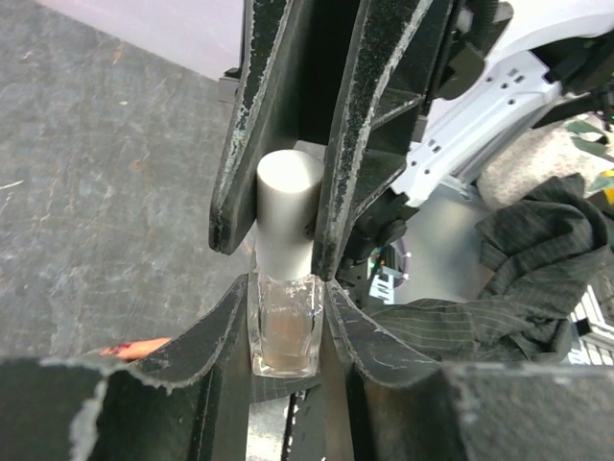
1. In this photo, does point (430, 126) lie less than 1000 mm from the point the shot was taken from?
yes
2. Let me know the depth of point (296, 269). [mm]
107
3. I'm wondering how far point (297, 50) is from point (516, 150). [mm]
811
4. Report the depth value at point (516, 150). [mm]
805
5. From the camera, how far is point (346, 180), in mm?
85
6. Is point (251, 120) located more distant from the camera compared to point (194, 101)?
no
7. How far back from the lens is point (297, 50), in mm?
108
